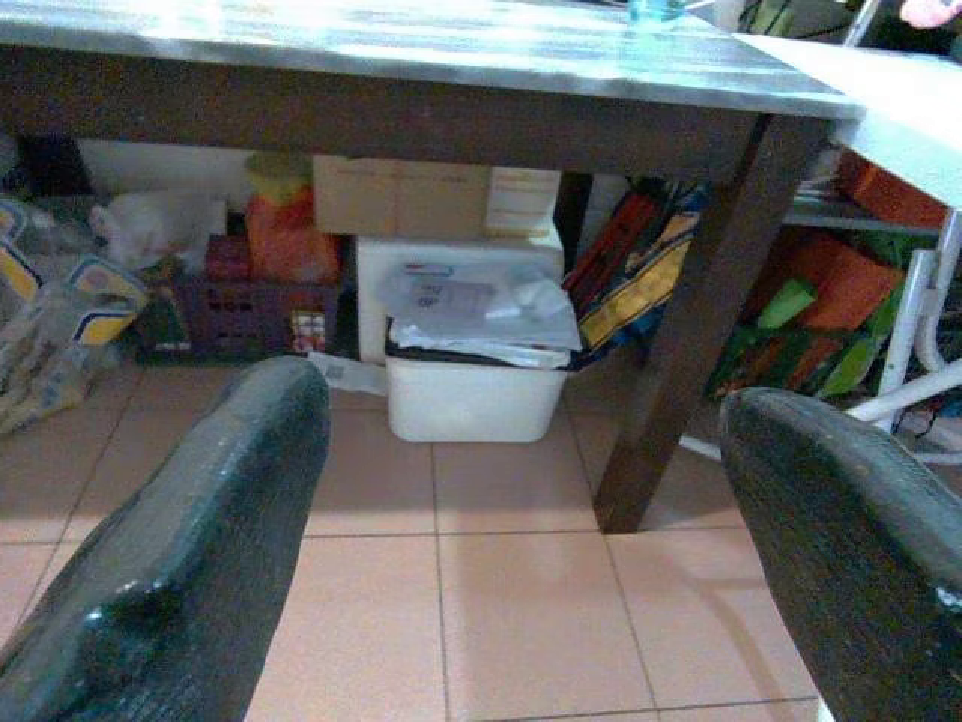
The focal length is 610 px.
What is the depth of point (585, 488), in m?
1.067
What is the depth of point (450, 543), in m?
0.955
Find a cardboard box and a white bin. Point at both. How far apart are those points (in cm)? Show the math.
Cardboard box: at (366, 196), depth ≈ 103.7 cm
White bin: at (439, 399), depth ≈ 102.6 cm
Difference across the image ≈ 36.5 cm
Depth difference = 103.7 - 102.6 = 1.1 cm
Total distance = sqrt(difference across the image^2 + depth difference^2) = sqrt(36.5^2 + 1.1^2) = 36.5 cm
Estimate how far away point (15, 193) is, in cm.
105.7
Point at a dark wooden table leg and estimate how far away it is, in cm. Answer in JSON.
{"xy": [746, 211], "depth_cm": 64.1}
